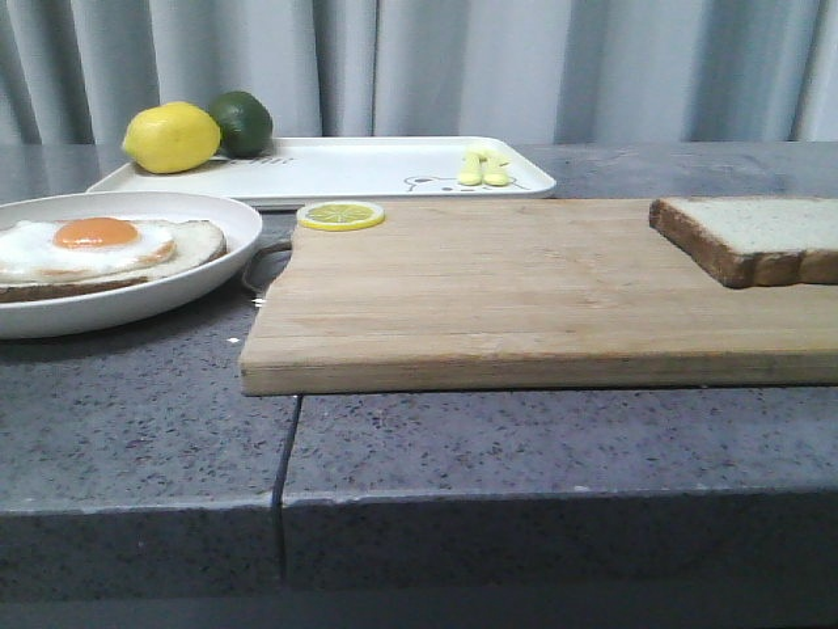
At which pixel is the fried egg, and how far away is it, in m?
(68, 247), 0.339 m
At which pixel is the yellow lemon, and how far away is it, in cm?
(164, 138), 58.3 cm
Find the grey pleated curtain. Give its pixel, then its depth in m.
(73, 72), 0.852 m
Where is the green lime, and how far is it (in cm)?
(245, 125), 65.0 cm
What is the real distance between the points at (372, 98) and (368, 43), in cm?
6.1
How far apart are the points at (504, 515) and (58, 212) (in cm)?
36.9
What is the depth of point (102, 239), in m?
0.34
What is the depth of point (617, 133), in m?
0.86
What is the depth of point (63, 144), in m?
0.79
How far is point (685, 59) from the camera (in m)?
0.78
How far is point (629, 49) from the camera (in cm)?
82.3
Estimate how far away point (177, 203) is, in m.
0.44
